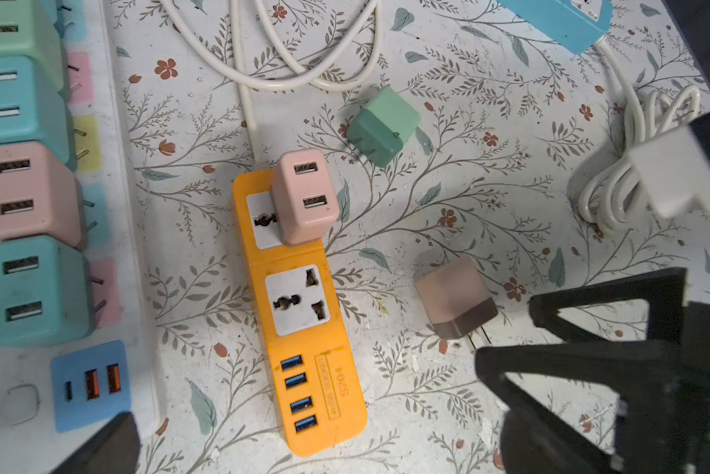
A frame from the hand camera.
Q1. Hey, are your fingertips off to the left of the white power strip at pixel (24, 447)? Return JSON.
A1. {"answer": false}

Q2. Is the pink plug at pixel (302, 185) out of reach for the gripper fingertips if they can only go 200 millimetres in a straight line? Return JSON.
A2. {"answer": false}

Q3. Which side is the orange power strip at pixel (320, 400) on compared to the white power strip at pixel (24, 447) in the image, right or left? Return JSON.
A3. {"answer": "right"}

Q4. Is the mint green plug at pixel (381, 129) supposed to come closer to the camera or go farther from the camera to get to the white power strip at pixel (24, 447)? Return JSON.
A4. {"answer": "closer"}

Q5. If the gripper wants to line up with the mint green plug at pixel (381, 129), which way should it move laterally? Return JSON.
A5. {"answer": "right"}

